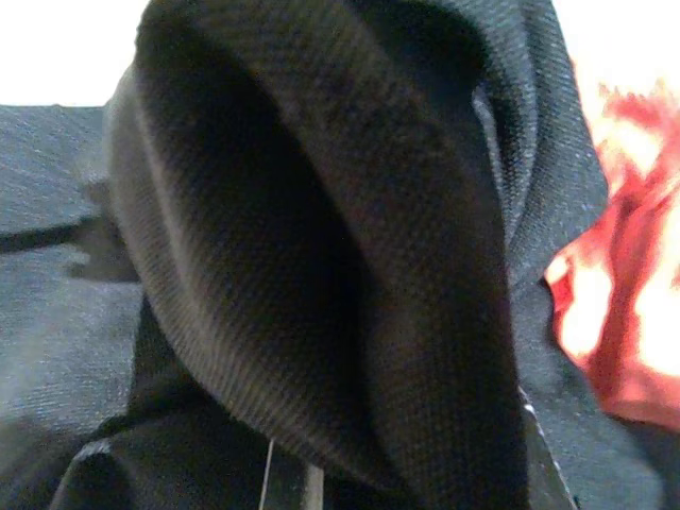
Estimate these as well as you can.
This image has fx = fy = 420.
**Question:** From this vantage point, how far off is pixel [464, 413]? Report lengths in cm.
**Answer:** 6.3

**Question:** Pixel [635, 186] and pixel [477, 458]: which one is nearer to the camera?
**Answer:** pixel [477, 458]

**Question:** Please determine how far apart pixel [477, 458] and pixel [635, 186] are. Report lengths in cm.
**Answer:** 14.5

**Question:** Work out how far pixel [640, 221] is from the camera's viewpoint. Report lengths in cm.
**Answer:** 15.3

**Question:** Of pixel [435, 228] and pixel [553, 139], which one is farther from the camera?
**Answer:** pixel [553, 139]

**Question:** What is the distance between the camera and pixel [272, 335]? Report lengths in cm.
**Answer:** 6.6

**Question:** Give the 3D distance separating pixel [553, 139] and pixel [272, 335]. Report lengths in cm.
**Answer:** 6.9

